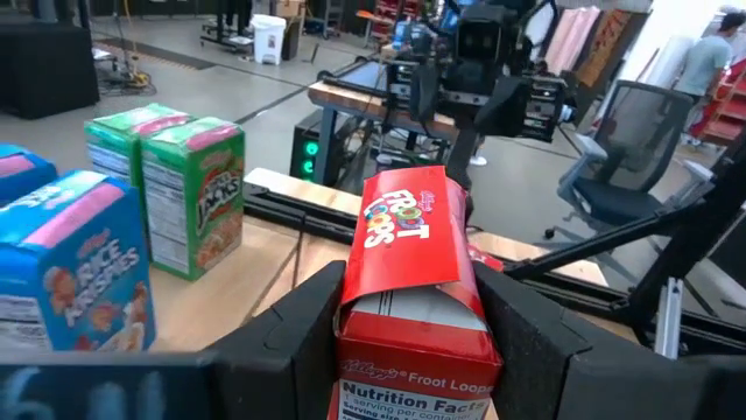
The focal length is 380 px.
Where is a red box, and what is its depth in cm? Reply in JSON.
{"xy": [421, 362], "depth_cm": 7.9}
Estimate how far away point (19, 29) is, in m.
2.452
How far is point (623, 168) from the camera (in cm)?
234.6
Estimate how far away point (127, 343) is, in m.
0.234
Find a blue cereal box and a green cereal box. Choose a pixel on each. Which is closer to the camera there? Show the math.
Blue cereal box: at (76, 303), depth ≈ 18.3 cm
Green cereal box: at (192, 153), depth ≈ 27.1 cm
Comparison: 18.3 < 27.1
Closer: blue cereal box
